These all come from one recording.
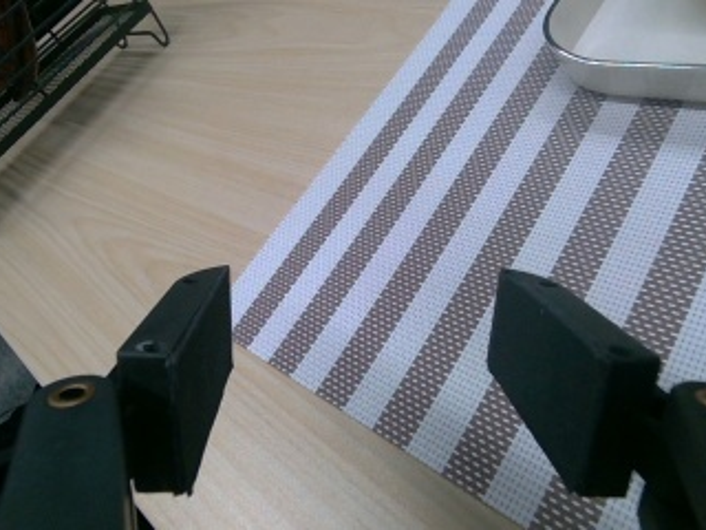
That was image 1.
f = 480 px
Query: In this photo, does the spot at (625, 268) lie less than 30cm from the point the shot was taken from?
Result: yes
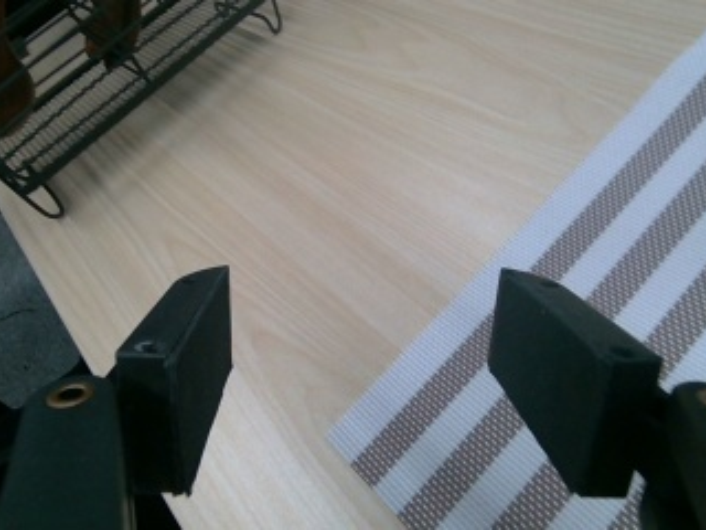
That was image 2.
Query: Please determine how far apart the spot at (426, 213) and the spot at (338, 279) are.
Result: 5.0cm
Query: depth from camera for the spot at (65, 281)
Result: 25.6cm
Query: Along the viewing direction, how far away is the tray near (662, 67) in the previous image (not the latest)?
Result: 15.5cm
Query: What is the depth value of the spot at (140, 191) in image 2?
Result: 28.0cm
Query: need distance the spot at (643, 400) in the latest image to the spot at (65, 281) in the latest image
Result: 27.4cm
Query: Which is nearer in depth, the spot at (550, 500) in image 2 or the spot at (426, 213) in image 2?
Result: the spot at (550, 500) in image 2
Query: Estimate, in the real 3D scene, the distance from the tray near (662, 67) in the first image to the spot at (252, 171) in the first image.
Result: 16.3cm
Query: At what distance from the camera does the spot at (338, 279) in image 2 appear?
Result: 21.4cm
